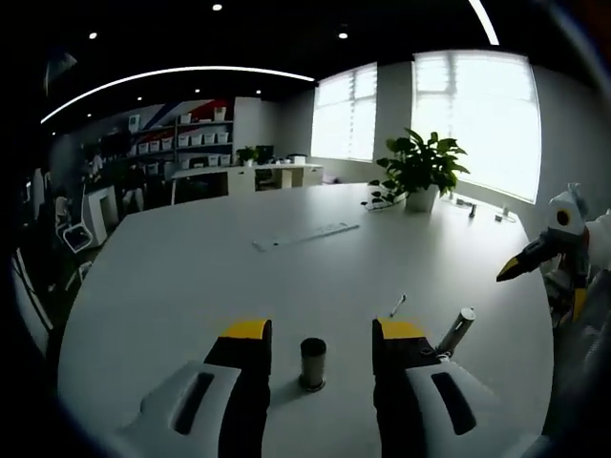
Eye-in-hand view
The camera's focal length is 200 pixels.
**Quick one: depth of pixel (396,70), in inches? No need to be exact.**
Approximately 82 inches.

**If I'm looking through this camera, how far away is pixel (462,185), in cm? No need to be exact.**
Approximately 189 centimeters.

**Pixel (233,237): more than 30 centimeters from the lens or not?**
Yep

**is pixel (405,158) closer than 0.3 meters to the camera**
Nope

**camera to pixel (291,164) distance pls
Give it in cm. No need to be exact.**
327 centimeters or so.

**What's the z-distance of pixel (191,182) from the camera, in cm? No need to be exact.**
It's about 387 centimeters away.

